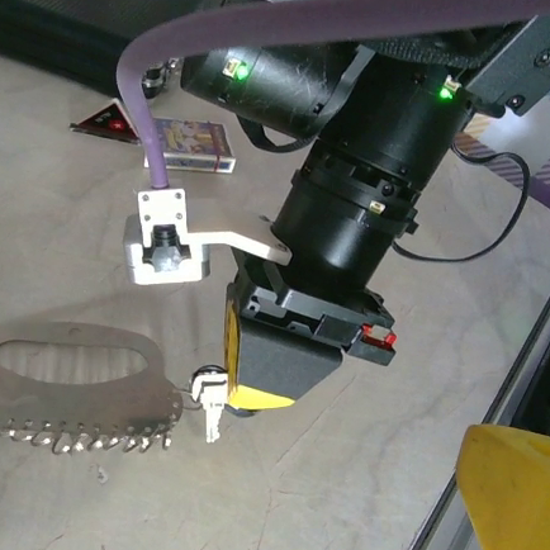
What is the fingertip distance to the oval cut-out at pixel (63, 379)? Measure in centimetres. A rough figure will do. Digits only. 25
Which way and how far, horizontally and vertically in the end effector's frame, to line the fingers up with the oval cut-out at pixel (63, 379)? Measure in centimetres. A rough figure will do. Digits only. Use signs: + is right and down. [-9, 14]
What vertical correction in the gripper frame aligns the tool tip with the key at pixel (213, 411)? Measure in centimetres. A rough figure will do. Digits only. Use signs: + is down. 13
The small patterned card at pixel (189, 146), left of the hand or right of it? left
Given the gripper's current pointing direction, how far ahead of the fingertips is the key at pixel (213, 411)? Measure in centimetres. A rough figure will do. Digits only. 16
